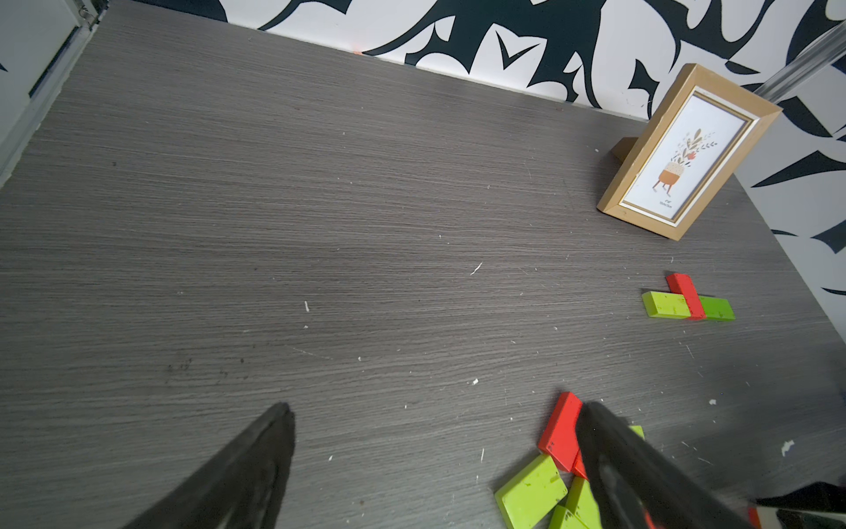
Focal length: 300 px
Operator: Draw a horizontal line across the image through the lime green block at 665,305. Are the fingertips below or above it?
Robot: below
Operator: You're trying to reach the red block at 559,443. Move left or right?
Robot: right
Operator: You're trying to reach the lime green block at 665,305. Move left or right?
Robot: right
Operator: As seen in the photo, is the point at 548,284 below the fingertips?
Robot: no
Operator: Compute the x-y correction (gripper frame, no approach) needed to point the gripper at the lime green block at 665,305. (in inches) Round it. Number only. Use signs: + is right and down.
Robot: (12, 6)
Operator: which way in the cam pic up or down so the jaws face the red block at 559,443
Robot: down
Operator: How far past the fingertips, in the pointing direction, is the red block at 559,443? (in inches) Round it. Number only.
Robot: 4
